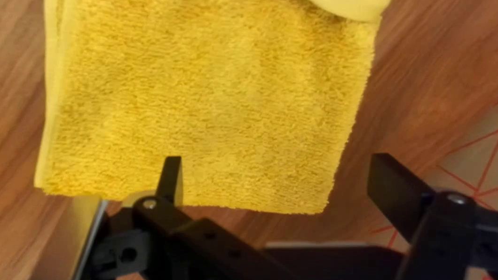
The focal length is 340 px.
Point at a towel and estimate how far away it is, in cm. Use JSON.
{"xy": [208, 81], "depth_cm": 21.0}
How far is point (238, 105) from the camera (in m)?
0.218
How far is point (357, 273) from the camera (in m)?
0.086
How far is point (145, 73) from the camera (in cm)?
20.4
